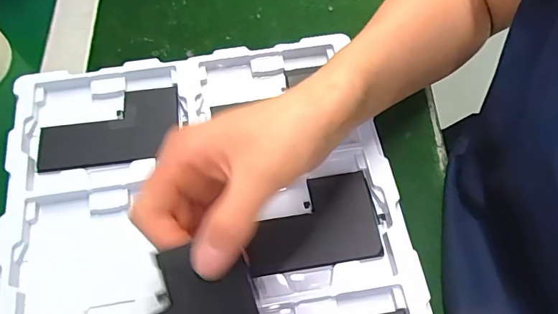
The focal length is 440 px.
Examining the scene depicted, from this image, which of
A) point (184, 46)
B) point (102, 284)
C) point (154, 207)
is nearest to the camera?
point (154, 207)

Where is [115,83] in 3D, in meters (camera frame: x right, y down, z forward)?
(-0.137, -0.061, 0.369)

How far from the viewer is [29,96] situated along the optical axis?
354 millimetres

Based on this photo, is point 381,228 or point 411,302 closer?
point 411,302

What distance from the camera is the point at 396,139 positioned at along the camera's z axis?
356 millimetres

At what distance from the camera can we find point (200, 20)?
1.360 ft

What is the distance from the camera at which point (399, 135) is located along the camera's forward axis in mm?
357

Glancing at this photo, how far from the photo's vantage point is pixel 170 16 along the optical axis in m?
0.419

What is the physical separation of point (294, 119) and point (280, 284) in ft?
0.399

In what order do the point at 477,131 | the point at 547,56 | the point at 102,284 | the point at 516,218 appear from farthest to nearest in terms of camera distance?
the point at 477,131 → the point at 102,284 → the point at 516,218 → the point at 547,56

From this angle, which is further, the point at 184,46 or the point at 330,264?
the point at 184,46

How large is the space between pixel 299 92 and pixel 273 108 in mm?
22

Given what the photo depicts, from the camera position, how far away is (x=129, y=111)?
357 mm

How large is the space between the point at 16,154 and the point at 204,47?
17.9 cm

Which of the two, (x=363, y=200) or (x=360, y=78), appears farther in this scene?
(x=363, y=200)

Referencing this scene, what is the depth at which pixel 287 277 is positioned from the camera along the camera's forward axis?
0.970ft

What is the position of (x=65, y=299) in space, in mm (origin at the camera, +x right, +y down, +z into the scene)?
(-143, 95, 291)

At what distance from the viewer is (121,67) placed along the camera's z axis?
0.367 meters

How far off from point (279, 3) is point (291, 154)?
252mm

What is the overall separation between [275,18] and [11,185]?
26.2 centimetres

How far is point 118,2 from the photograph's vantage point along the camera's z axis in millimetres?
420

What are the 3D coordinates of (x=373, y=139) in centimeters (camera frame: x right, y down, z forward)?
(7.1, -1.3, 33.2)

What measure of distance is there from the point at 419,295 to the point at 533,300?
0.063 metres
